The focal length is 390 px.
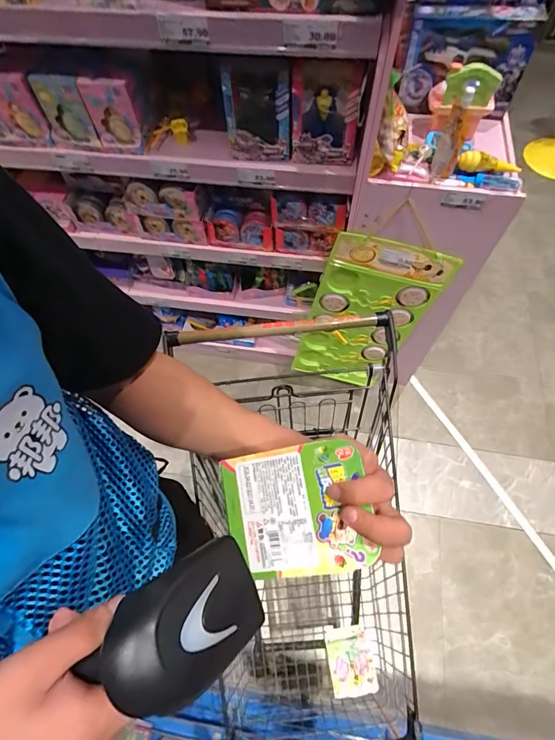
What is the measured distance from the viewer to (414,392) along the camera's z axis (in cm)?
160.2

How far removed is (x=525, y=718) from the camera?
1.159 m

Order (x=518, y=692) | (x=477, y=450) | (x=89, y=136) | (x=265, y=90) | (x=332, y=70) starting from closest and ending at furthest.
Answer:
(x=332, y=70) → (x=265, y=90) → (x=89, y=136) → (x=518, y=692) → (x=477, y=450)

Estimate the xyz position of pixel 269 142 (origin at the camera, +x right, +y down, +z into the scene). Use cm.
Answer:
(-1.9, -50.8, 86.7)

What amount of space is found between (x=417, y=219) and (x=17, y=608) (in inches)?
37.95

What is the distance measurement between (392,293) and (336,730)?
3.308 ft

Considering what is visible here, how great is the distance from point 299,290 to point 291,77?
2.111 ft

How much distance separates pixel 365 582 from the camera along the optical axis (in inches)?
37.41

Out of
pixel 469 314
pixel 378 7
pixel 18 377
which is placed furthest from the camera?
pixel 469 314

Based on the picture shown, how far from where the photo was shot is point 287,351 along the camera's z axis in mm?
1591

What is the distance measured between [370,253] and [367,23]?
0.464 m

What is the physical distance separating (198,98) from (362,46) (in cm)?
42.2

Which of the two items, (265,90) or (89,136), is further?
(89,136)

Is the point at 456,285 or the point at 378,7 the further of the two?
the point at 456,285

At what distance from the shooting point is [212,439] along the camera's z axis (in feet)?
1.330

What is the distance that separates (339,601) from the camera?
0.953 m

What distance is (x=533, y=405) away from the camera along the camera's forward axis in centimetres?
154.9

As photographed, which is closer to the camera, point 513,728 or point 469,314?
point 513,728

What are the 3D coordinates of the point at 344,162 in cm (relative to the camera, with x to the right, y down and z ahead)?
(15.3, -47.5, 88.7)

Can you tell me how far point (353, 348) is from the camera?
53.73 inches

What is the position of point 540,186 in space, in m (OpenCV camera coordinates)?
(1.386, -0.968, 2.043)

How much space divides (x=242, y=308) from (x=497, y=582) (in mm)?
1272

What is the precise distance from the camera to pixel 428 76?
938 millimetres
